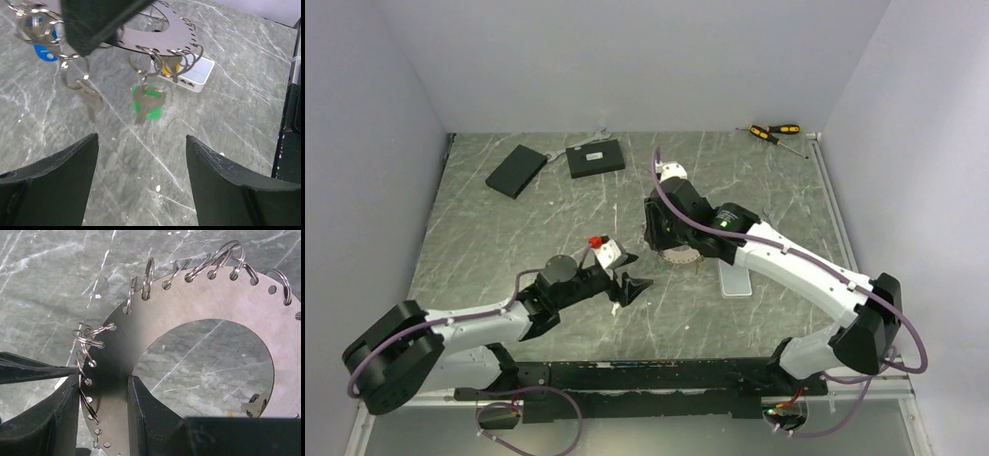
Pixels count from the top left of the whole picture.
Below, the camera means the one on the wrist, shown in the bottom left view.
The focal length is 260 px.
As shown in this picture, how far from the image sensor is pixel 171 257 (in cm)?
33.6

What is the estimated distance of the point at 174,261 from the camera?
336mm

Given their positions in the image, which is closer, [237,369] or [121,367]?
[121,367]

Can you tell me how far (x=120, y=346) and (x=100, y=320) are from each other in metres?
0.221

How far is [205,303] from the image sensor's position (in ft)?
0.448

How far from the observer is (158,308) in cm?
13.2

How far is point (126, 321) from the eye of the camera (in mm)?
131

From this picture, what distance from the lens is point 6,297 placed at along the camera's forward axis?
35.2 cm

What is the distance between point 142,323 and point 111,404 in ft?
0.161

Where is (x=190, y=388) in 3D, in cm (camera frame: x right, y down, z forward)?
(5.0, 5.9, 34.4)

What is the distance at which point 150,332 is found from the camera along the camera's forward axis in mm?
135

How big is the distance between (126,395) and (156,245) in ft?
0.815

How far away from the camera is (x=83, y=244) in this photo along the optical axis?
342mm

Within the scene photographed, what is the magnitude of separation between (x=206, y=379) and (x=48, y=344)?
0.728ft

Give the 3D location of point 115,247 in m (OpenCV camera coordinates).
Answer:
(-0.047, -0.126, 0.340)

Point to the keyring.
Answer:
[216, 301]

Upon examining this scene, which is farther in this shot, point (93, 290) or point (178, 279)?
point (93, 290)

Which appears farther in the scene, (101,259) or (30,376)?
(101,259)
